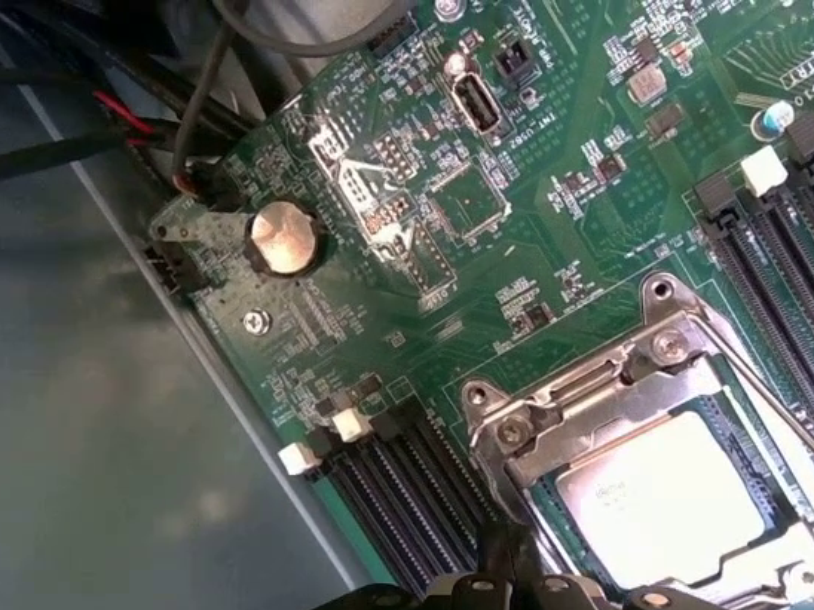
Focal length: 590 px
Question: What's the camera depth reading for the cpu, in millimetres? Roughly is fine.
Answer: approx. 152 mm

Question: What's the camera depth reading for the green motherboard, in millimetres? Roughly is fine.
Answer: approx. 147 mm

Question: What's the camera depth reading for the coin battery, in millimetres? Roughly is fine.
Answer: approx. 164 mm

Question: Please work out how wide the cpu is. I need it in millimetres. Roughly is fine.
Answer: approx. 43 mm

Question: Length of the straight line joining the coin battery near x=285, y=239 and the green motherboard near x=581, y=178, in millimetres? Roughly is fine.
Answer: approx. 82 mm

